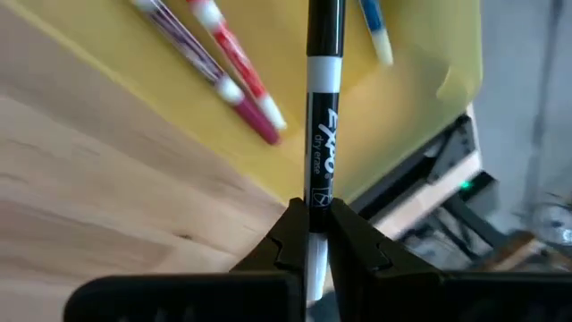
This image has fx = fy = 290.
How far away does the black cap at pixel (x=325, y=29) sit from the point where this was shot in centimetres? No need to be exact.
8

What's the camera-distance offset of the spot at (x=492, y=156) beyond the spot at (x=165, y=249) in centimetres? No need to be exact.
222

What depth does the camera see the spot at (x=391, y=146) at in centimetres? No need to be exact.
20

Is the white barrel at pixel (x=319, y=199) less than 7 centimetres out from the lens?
no

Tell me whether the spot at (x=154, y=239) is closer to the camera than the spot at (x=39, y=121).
no

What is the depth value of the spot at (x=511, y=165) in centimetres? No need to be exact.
275

